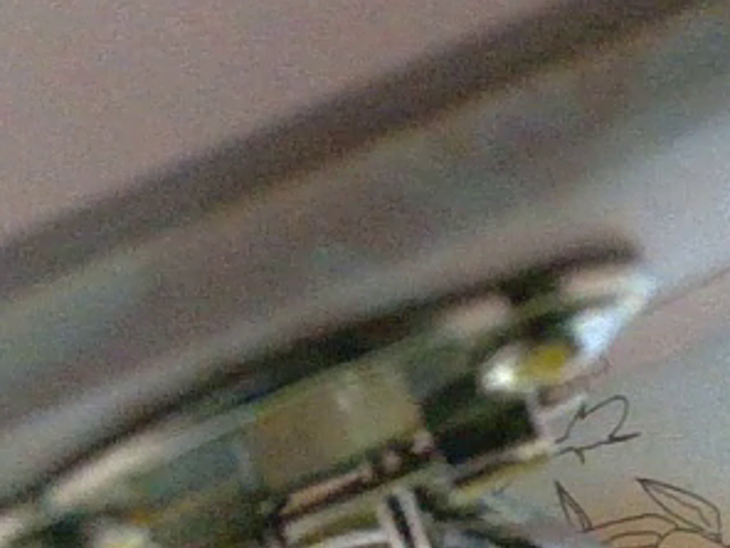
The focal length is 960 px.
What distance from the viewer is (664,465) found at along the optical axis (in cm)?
10.1

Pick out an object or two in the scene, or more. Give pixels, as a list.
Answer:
- pink box [237, 48]
- metal hasp [336, 420]

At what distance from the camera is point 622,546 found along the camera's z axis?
99 millimetres

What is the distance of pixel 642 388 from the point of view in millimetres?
104

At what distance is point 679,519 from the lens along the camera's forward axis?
100mm
